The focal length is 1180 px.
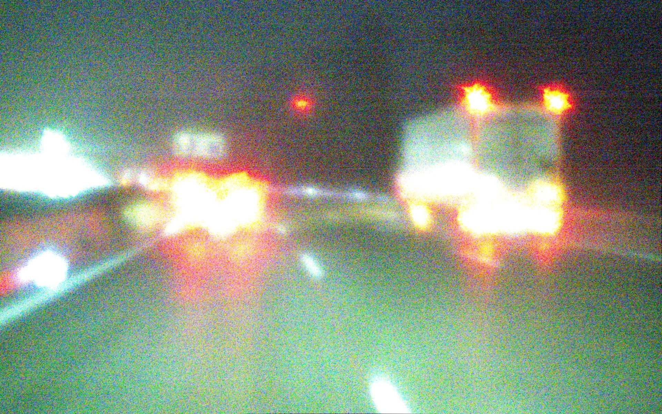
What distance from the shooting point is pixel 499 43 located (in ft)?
105

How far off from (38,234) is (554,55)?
16.2 metres

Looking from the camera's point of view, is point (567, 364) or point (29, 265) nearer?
point (567, 364)

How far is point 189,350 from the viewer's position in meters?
11.0

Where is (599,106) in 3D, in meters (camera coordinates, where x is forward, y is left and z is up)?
(32.01, -7.32, 2.59)

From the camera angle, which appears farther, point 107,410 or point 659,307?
point 659,307

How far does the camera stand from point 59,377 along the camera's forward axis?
948cm

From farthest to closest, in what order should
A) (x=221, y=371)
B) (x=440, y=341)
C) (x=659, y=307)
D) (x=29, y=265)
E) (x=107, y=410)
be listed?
(x=29, y=265) → (x=659, y=307) → (x=440, y=341) → (x=221, y=371) → (x=107, y=410)

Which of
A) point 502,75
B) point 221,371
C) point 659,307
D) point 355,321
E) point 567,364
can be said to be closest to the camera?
point 221,371

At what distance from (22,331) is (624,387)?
652 centimetres

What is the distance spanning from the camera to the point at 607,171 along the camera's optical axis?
32086 mm

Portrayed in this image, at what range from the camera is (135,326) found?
12682mm

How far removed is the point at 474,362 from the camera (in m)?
10.3

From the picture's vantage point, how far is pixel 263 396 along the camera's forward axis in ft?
28.3

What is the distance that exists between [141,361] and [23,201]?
15.8 meters

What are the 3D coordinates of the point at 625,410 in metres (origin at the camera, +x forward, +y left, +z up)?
(8.18, -2.06, -1.43)

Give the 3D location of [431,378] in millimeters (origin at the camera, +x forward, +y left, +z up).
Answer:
(9515, -830, -1402)

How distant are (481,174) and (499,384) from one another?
2318 centimetres

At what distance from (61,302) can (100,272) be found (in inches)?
208

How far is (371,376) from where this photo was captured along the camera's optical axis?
9.65 metres

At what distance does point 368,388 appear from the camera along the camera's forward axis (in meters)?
9.14

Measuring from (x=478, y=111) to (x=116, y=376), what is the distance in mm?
23615

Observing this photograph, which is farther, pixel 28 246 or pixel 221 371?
pixel 28 246
